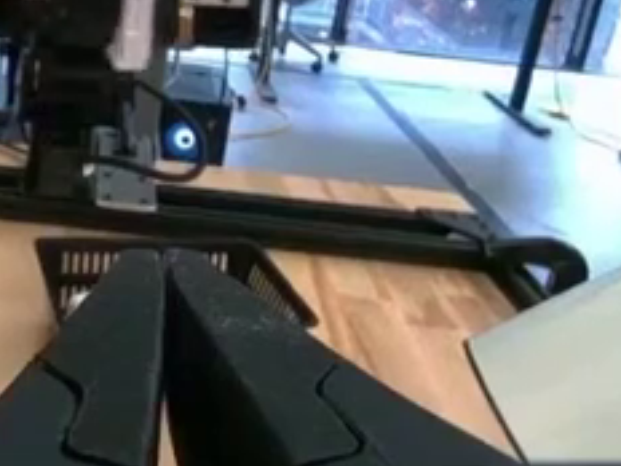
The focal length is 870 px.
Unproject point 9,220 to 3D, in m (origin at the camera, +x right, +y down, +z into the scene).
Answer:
(-0.245, -0.008, 0.686)

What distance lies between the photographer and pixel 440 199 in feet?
2.920

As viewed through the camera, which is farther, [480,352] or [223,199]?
[223,199]

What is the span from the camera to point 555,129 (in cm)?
432.5

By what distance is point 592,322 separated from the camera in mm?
432

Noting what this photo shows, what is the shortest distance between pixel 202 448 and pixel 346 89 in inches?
169.11

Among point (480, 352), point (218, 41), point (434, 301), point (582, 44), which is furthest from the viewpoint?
point (582, 44)

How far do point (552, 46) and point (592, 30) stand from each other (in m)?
0.197

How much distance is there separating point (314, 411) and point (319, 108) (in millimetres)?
3898

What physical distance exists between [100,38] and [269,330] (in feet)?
1.479

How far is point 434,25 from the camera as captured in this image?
4638 millimetres

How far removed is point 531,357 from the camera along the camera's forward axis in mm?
437

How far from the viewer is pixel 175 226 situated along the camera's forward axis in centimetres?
71.2

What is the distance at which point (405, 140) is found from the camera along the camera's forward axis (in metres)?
3.718

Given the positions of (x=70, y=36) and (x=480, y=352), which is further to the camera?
(x=70, y=36)

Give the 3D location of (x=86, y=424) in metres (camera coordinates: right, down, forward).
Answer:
(-0.016, 0.014, 0.063)

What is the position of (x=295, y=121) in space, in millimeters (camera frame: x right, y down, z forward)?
(-71, -462, 3680)

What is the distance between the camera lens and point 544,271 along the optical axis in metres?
0.767

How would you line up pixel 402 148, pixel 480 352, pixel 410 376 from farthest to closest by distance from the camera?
pixel 402 148 → pixel 410 376 → pixel 480 352

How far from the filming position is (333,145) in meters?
3.459

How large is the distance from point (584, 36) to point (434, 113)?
1097 millimetres

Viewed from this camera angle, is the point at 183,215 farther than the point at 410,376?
Yes

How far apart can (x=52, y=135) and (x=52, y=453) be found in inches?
25.38
